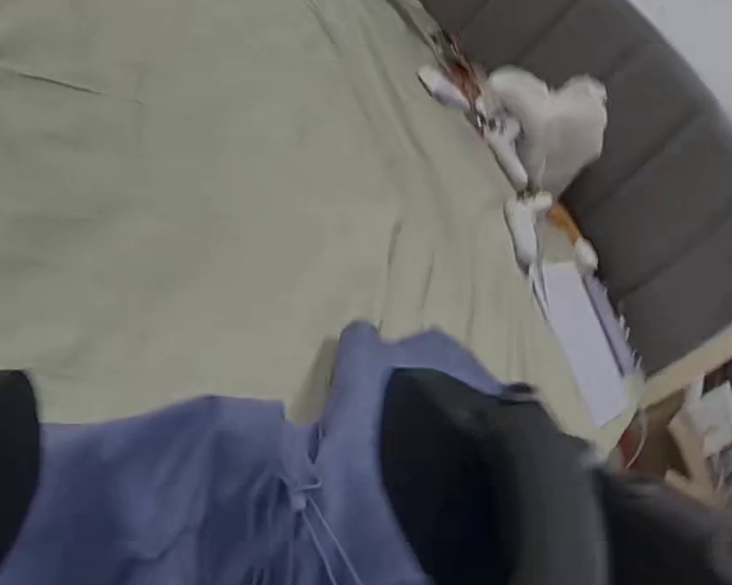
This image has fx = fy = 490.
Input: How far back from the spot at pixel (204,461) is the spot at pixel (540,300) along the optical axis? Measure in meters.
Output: about 0.387 meters
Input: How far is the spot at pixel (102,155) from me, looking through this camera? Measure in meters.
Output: about 0.231 meters
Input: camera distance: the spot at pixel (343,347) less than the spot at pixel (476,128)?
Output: yes
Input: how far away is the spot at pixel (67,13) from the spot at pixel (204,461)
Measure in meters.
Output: about 0.307 meters
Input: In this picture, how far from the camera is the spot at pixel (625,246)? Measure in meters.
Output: about 0.826 meters
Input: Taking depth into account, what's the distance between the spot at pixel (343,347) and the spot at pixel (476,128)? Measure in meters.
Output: about 0.591 meters
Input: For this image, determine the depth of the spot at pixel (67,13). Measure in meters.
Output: about 0.255 meters
